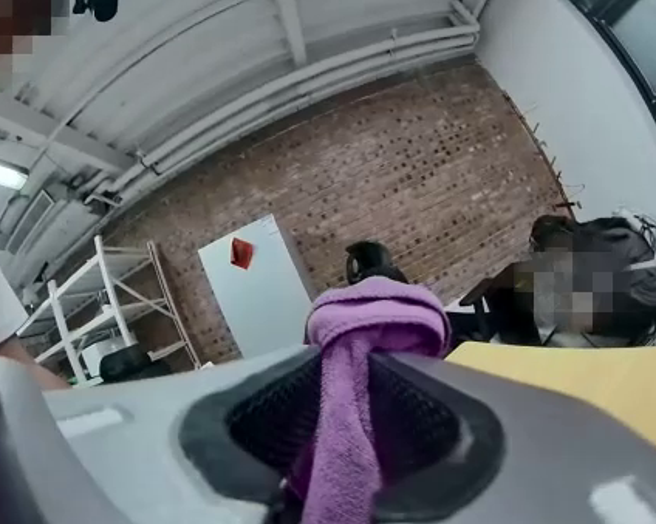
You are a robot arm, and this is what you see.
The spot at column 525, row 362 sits 0.40 m from the camera.
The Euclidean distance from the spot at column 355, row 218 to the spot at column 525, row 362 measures 1.58 m.
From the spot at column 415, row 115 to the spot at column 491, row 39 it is 1.28 m.
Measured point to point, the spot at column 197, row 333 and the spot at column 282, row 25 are 2.67 m apart.
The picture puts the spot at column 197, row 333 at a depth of 1.99 m.
